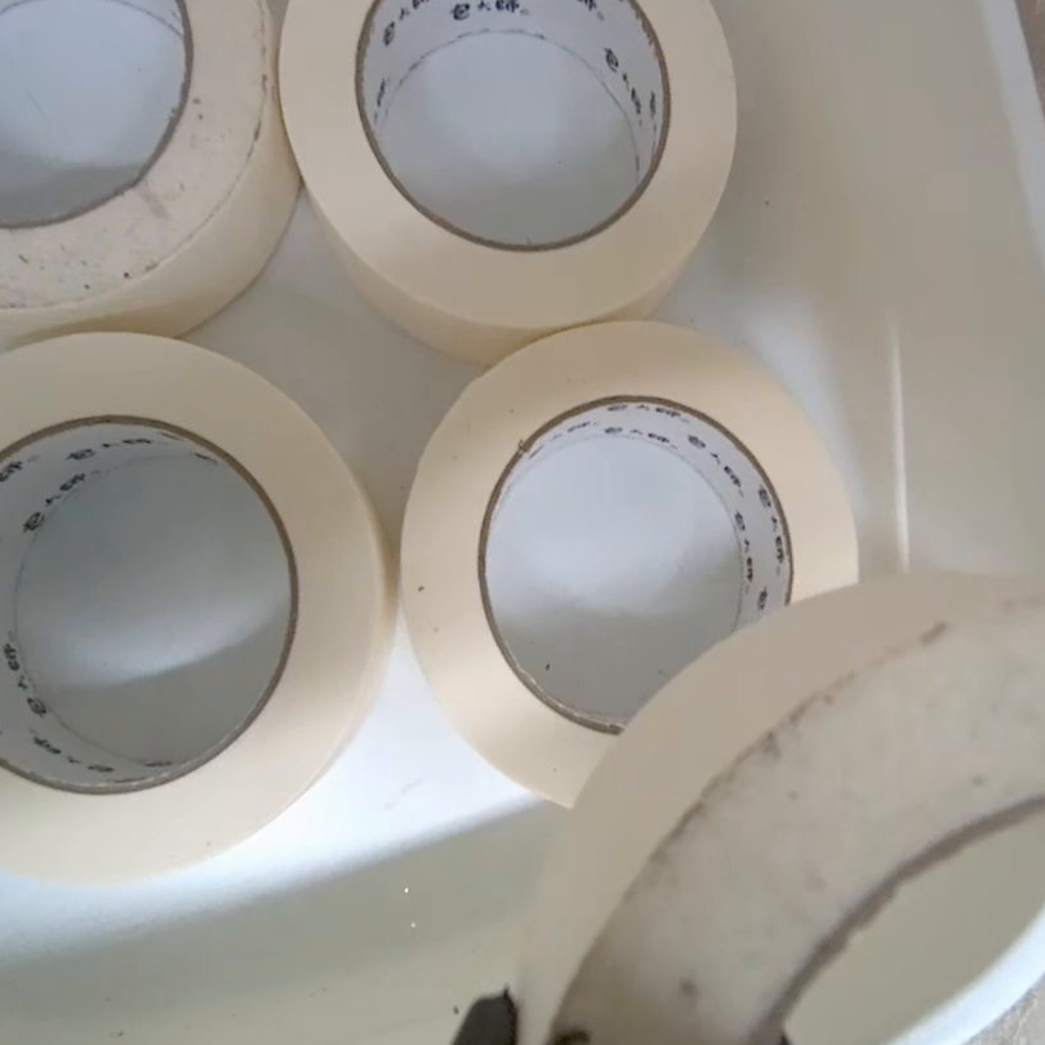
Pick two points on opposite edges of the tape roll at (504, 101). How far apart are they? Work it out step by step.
Real span ≈ 11.4 cm
Edge pixels: (303, 164), (721, 34)
Span in pixels = sqrt((721 - 303)^2 + (164 - 34)^2) = 438 px
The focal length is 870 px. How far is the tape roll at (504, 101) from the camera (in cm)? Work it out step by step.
Distance from the camera = focal length * real span / span in pixels = 870 * 11.4 / 438 = 22.6 cm
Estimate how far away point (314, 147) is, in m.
0.212
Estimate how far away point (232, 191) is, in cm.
20.8
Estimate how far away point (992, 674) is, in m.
0.077
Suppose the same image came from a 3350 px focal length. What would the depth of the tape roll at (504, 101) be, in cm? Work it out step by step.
Distance from the camera = focal length * real span / span in pixels = 3350 * 11.4 / 438 = 87.2 cm
